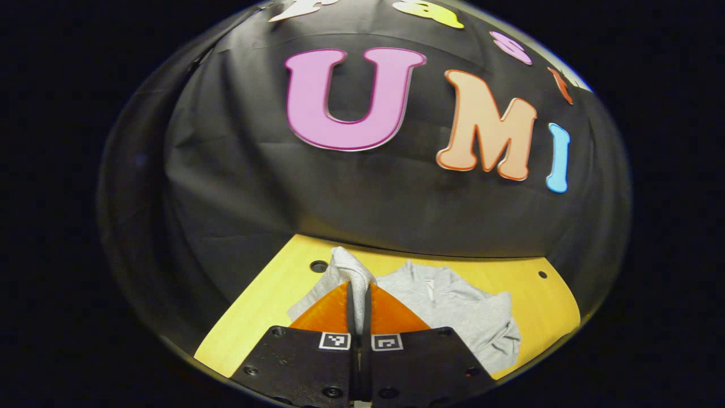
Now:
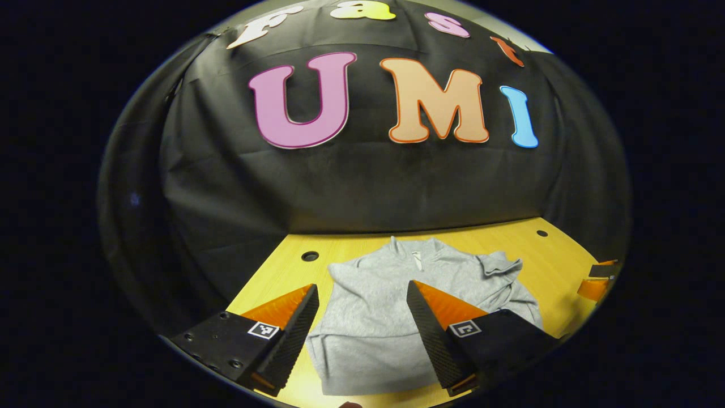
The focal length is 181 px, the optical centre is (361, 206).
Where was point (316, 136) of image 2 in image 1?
[356, 140]
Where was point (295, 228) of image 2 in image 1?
[304, 229]
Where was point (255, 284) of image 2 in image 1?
[255, 290]
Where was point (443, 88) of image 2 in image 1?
[501, 116]
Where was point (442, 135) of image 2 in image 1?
[487, 167]
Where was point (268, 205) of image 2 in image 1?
[282, 203]
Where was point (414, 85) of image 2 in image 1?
[475, 107]
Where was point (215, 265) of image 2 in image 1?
[211, 253]
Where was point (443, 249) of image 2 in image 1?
[457, 281]
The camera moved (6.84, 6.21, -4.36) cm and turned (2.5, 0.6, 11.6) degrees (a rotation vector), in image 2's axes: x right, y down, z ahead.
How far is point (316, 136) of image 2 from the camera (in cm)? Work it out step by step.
In image 1: (356, 140)
Lens distortion: too large to triangulate
Depth by eye ≈ 44.0 cm
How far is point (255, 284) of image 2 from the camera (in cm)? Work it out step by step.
In image 1: (255, 290)
Lens distortion: too large to triangulate
Depth by eye ≈ 36.9 cm
